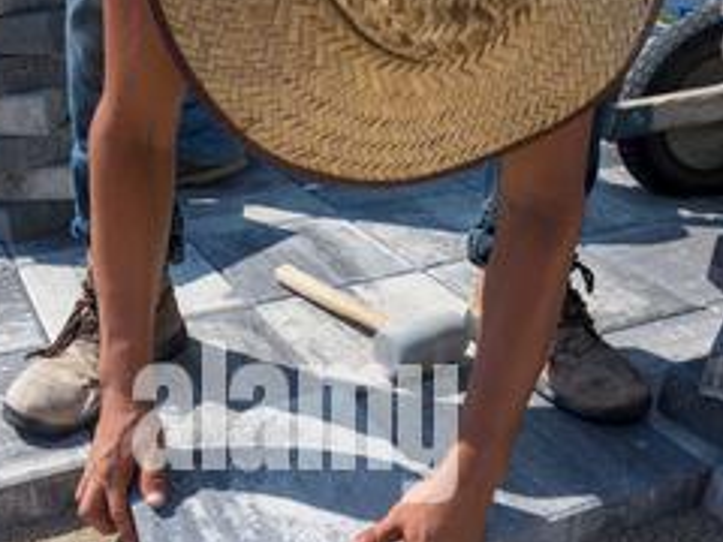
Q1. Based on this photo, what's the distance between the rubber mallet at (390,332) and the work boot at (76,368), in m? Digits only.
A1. 0.40

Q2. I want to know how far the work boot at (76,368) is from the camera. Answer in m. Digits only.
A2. 1.63

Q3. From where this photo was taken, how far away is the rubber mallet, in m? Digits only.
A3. 1.68

